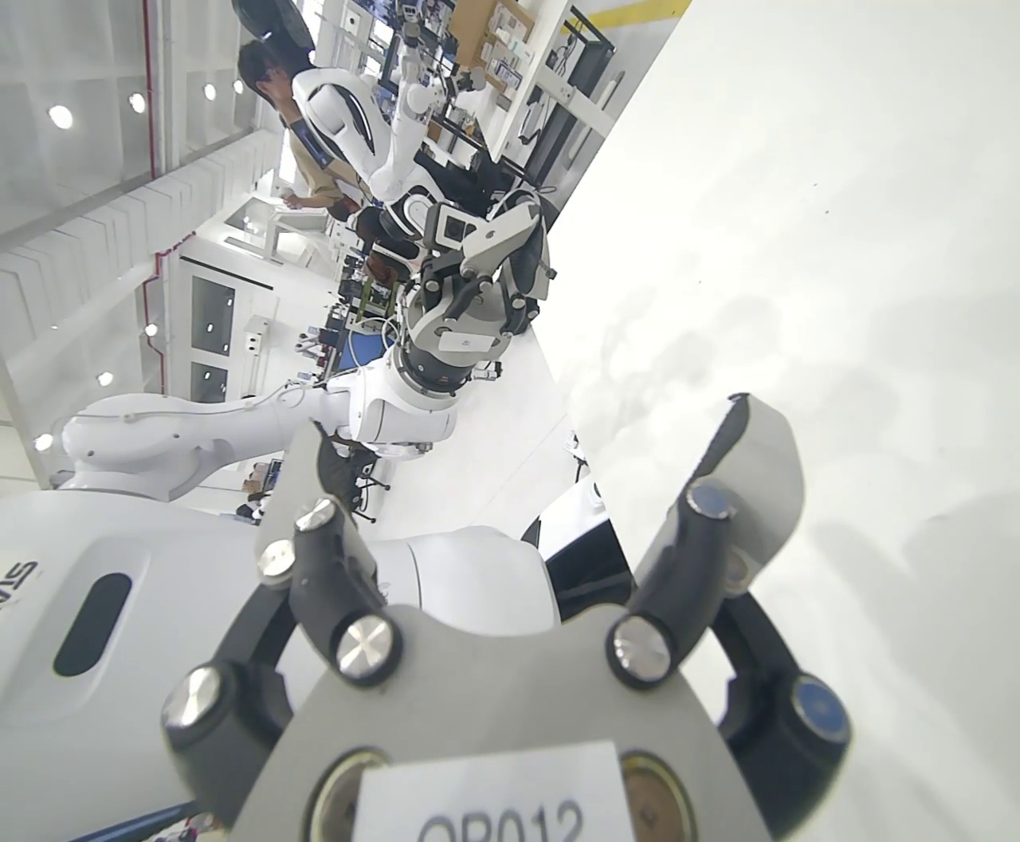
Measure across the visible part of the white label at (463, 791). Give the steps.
Actual span: about 3.2 cm
Edge pixels: (360, 791), (624, 791)
Span in the image = 624 - 360 = 264 px
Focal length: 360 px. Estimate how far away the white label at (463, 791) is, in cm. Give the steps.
Distance = focal length * actual span / span in the image = 360 * 3.2 / 264 = 4.4 cm
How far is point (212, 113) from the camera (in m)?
4.367
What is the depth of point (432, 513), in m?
2.649
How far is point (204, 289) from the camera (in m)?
4.748
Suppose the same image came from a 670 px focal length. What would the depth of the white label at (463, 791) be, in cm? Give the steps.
Distance = focal length * actual span / span in the image = 670 * 3.2 / 264 = 8.1 cm
